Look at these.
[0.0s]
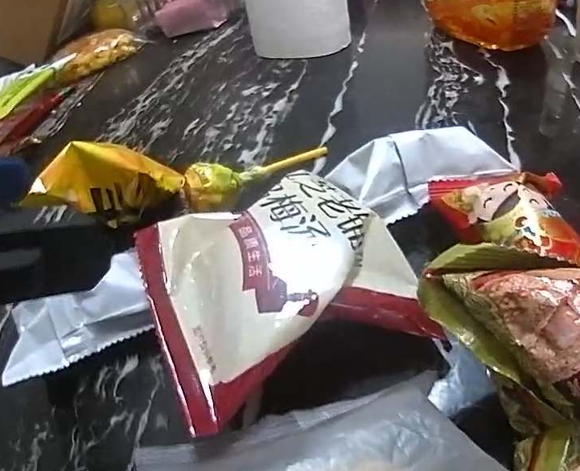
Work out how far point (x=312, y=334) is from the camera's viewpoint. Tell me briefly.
Looking through the camera, point (x=312, y=334) is about 17.4cm away.
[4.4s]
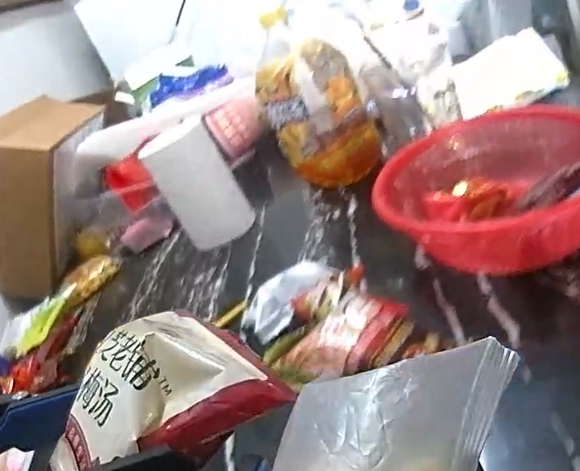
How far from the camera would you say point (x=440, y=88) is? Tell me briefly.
The z-distance from the camera to point (x=440, y=88) is 42.0cm.
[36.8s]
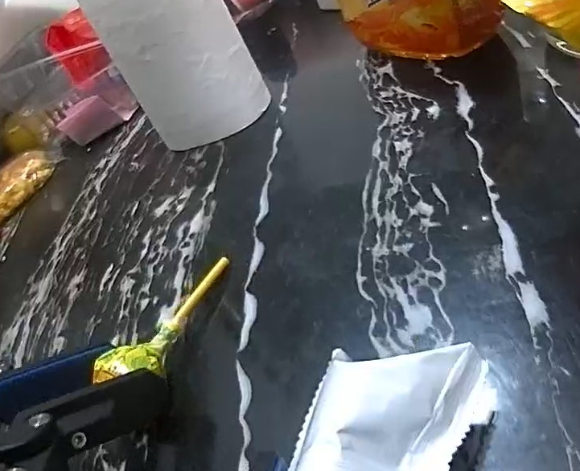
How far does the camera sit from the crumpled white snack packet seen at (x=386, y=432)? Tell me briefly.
Along the camera's viewing axis, the crumpled white snack packet seen at (x=386, y=432) is 9.6cm out.
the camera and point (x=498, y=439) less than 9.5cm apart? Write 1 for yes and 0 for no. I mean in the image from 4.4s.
0
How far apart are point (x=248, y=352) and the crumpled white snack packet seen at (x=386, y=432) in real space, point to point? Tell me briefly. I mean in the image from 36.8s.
As the crow flies, point (x=248, y=352) to the crumpled white snack packet seen at (x=386, y=432) is 8.4cm.
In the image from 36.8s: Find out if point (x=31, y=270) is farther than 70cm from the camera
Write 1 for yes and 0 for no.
0
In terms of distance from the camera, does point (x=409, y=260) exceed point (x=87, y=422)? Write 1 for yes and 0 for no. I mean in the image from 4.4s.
1
